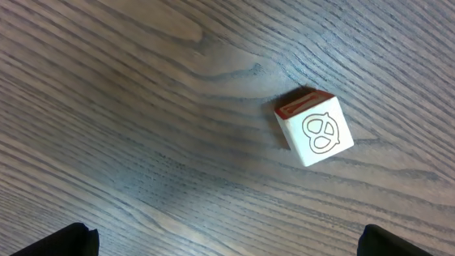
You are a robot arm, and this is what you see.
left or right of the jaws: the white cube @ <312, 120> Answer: right
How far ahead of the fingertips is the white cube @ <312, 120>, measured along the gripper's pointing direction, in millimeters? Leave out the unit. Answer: 60
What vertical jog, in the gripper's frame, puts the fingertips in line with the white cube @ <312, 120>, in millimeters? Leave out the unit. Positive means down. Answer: -24
